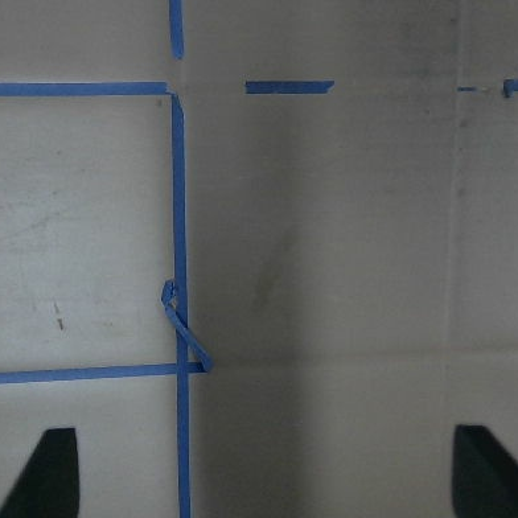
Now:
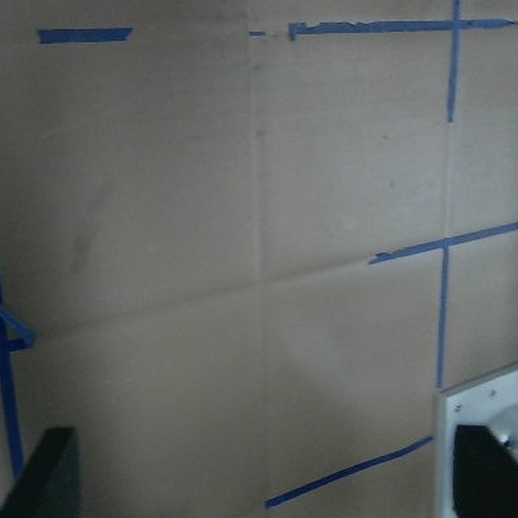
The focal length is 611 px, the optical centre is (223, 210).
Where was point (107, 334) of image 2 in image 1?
[280, 375]
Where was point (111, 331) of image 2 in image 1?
[284, 372]
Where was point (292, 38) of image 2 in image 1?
[507, 95]
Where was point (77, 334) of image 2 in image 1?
[251, 369]
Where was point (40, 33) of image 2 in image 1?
[247, 84]
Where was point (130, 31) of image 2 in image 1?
[332, 84]
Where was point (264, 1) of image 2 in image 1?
[478, 57]
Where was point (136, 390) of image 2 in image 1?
[303, 437]
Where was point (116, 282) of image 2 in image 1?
[294, 324]
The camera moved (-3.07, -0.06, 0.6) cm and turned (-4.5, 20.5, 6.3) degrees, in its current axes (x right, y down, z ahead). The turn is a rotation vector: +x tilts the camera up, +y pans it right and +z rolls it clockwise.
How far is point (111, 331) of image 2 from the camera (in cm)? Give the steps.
In image 1: (284, 372)
Lens distortion: small
Corrected for the turn = (284, 372) rotated by (4.5, -20.5, -6.3) degrees = (78, 329)
Disparity in x = 78 - 111 = -33 px
Pixels from centre = 78 - 223 = -145 px
Depth = (focal length * move right - pixels from centre * move ahead) / disparity = (611 * (-3.07) - (-145) * 0.6) / (-33) = (-1875.77 - (-87)) / (-33) = -1788.77 / (-33) = 54.2 cm
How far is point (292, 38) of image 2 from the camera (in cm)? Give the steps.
In image 1: (507, 95)
Lens distortion: small
Corrected for the turn = (507, 95) rotated by (4.5, -20.5, -6.3) degrees = (258, 40)
Disparity in x = 258 - 292 = -34 px
Pixels from centre = 258 - 223 = 35 px
Depth = (focal length * move right - pixels from centre * move ahead) / disparity = (611 * (-3.07) - 35 * 0.6) / (-34) = (-1875.77 - 21) / (-34) = -1896.77 / (-34) = 55.8 cm
